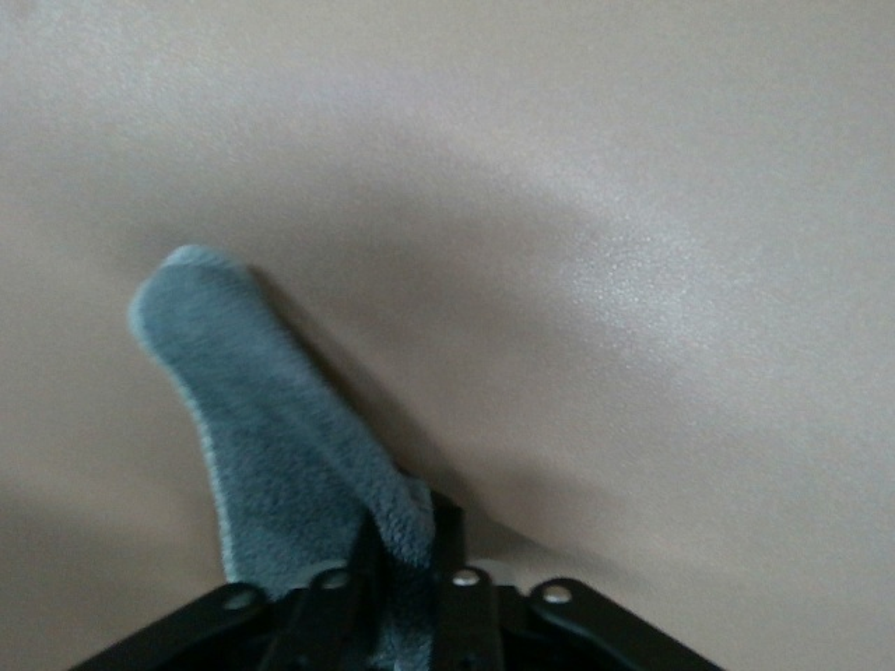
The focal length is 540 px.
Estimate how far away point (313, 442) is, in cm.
13.7
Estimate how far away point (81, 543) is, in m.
0.16
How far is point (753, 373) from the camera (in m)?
0.14
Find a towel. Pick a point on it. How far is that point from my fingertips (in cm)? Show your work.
Where the fingertips would meet: at (415, 534), depth ≈ 16.4 cm
Towel: at (299, 471), depth ≈ 13.9 cm
Ahead = object depth - fingertip depth = 13.9 - 16.4 = -2.5 cm
Right of the fingertips ≈ -2.8 cm
Down from the fingertips ≈ -2.5 cm
Distance = √(ahead² + right² + down²) = √((-2.5)² + (-2.8)² + (-2.5)²) = 4.5 cm
